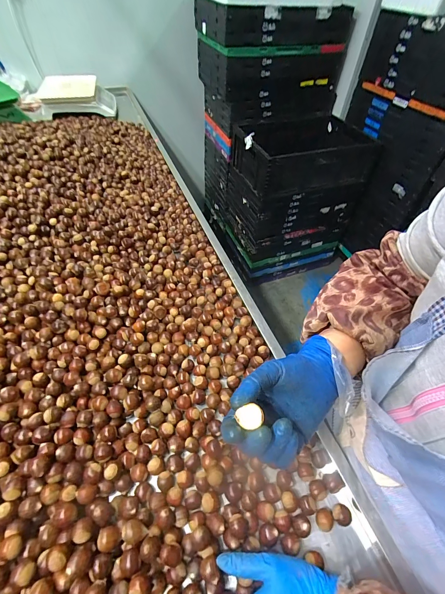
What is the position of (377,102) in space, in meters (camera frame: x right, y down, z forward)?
(0.664, -0.831, 1.188)

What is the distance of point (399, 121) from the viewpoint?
113.4 centimetres

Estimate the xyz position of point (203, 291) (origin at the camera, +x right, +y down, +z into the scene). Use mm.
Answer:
(-39, -11, 555)

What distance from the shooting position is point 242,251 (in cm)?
157.1

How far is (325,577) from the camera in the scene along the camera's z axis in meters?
0.282

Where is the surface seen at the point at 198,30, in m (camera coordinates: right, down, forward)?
(-0.097, -1.077, 1.126)

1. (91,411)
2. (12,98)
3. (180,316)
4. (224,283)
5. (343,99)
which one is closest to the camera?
(91,411)

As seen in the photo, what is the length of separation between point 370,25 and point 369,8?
0.052m

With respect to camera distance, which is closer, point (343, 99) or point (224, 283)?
point (224, 283)

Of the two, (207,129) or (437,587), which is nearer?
(437,587)

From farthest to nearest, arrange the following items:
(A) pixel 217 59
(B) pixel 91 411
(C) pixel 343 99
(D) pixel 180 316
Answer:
1. (C) pixel 343 99
2. (A) pixel 217 59
3. (D) pixel 180 316
4. (B) pixel 91 411

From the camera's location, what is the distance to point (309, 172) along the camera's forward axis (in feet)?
3.876

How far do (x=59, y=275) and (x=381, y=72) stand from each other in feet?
4.643

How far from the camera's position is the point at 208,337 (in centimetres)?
49.0

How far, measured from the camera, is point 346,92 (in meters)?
1.254

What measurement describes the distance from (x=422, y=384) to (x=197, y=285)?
416 mm

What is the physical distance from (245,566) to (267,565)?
0.023 metres

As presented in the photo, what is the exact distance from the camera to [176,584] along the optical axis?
0.300 meters

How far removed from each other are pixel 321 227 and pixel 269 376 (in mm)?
1388

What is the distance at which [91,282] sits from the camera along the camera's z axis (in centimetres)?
52.1

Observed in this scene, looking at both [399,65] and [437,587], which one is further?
[399,65]

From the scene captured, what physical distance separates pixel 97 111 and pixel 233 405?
1.294m

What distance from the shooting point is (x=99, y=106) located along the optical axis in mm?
1097
